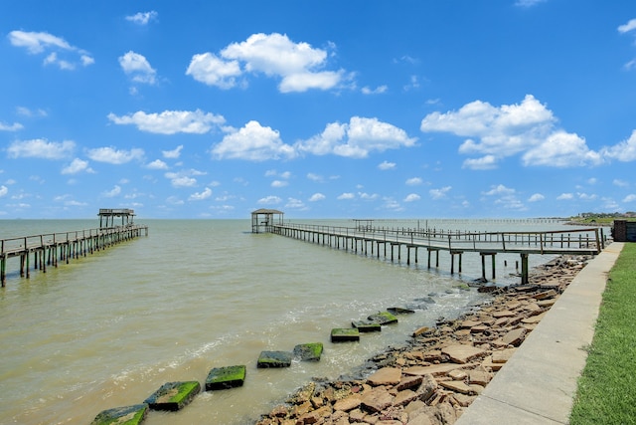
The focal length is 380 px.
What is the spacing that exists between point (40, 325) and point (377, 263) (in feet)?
69.2

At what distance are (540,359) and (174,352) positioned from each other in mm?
8324

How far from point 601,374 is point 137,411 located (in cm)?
692

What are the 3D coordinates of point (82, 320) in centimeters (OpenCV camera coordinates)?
(-791, 365, 1284)

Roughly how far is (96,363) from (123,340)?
1.63 meters

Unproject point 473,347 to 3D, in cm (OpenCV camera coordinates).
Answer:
(313, 272, 768)

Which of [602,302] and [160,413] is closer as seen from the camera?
[160,413]

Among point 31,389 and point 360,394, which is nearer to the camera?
point 360,394

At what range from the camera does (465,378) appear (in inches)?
228

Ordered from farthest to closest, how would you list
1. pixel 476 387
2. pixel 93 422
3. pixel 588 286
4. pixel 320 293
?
1. pixel 320 293
2. pixel 588 286
3. pixel 93 422
4. pixel 476 387

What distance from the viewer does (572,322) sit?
6816 mm

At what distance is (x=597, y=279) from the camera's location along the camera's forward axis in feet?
36.3

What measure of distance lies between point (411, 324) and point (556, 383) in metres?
7.83

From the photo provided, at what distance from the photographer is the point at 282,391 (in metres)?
7.64

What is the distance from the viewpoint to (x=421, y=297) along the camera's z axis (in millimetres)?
16609

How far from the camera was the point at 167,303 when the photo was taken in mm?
15344

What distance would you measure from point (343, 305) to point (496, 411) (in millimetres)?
11249

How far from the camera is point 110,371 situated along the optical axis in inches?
343

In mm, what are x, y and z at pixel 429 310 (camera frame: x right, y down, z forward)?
(4110, 3581, 14023)

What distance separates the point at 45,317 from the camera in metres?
13.4

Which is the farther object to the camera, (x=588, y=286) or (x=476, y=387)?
(x=588, y=286)

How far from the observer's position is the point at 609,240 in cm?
2619

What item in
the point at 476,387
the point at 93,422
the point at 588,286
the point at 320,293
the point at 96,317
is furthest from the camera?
the point at 320,293
